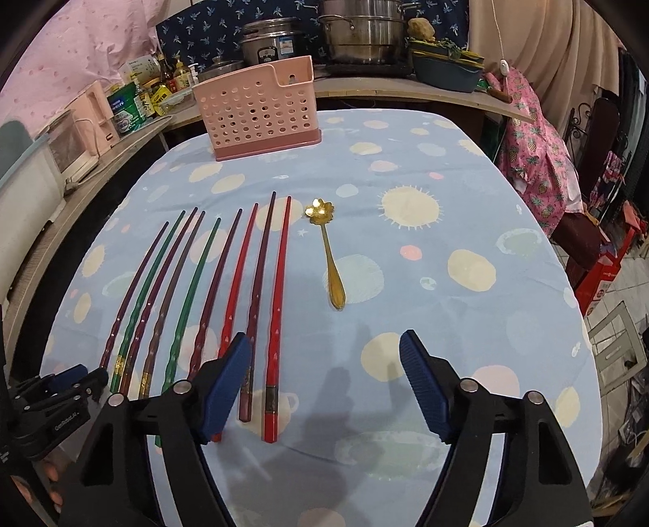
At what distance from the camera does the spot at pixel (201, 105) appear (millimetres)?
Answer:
Looks like 295 millimetres.
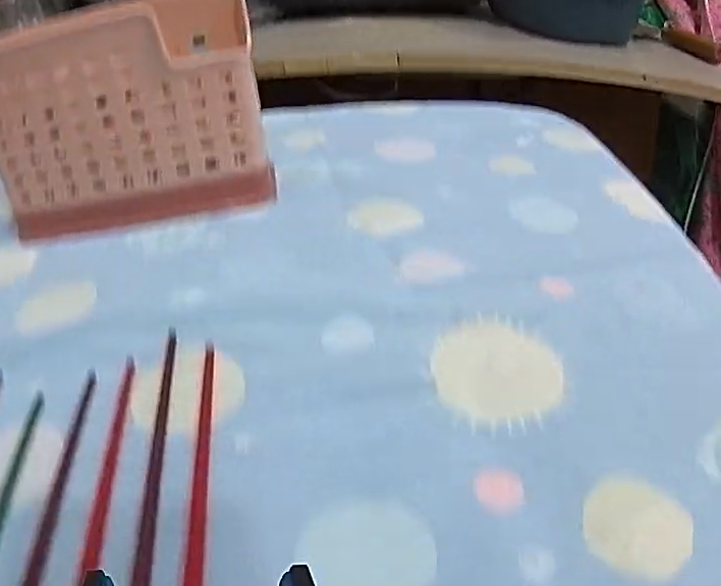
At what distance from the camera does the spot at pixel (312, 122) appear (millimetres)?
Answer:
Looks like 549 millimetres.
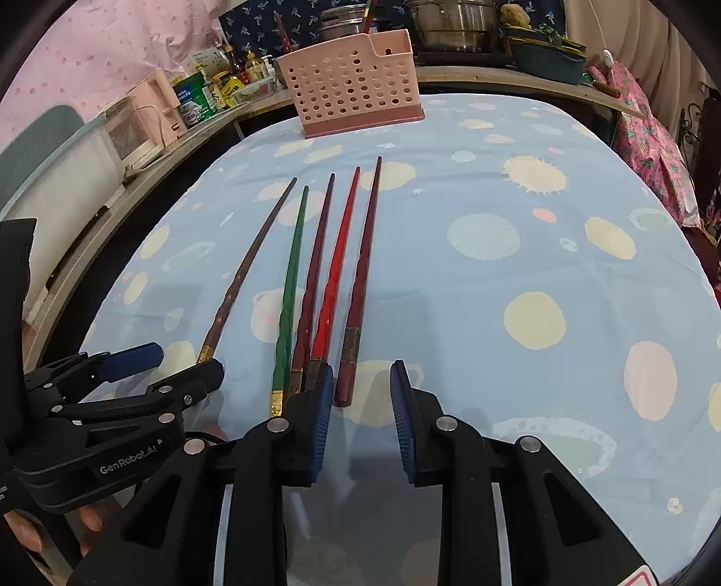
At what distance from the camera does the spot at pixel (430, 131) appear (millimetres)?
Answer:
Looks like 292 millimetres.
